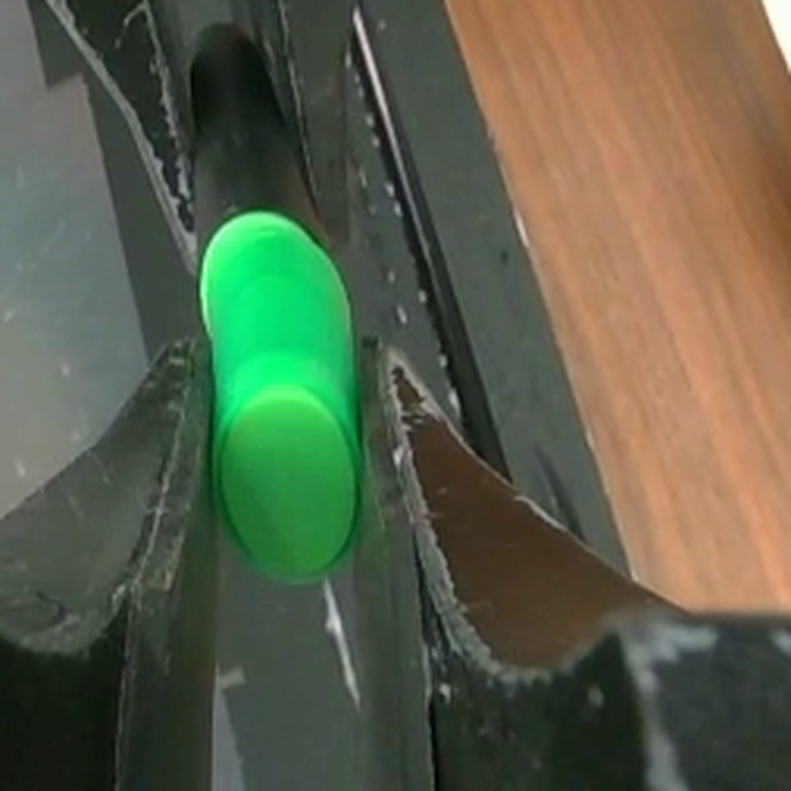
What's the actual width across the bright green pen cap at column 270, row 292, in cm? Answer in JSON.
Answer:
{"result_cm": 1.4}
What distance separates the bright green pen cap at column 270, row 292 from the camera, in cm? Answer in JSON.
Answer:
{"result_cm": 13.5}
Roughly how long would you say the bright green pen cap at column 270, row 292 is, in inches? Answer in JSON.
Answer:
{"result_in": 1.7}
